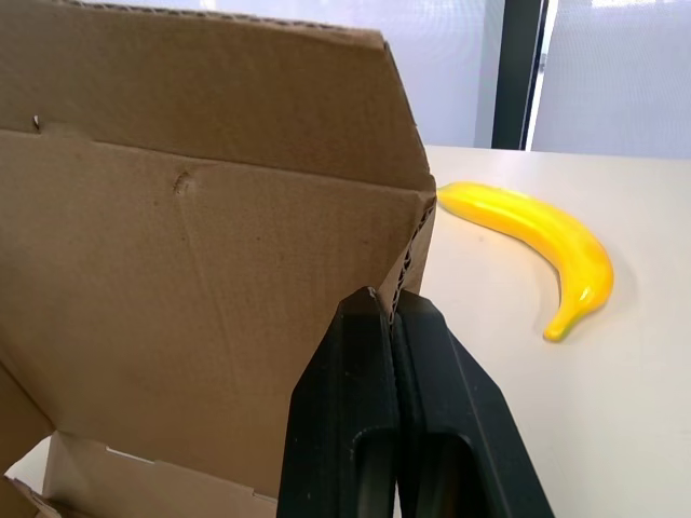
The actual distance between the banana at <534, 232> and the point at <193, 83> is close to 32.2 centimeters.
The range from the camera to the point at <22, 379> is 19.5 centimeters.
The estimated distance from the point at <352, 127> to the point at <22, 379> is 20.8 centimeters.
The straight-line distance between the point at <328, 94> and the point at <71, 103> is 6.3 centimeters.
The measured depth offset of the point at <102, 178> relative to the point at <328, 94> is 3.7 centimeters.
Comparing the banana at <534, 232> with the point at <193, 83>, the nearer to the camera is the point at <193, 83>.
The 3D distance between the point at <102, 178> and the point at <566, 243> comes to 31.1 centimeters.
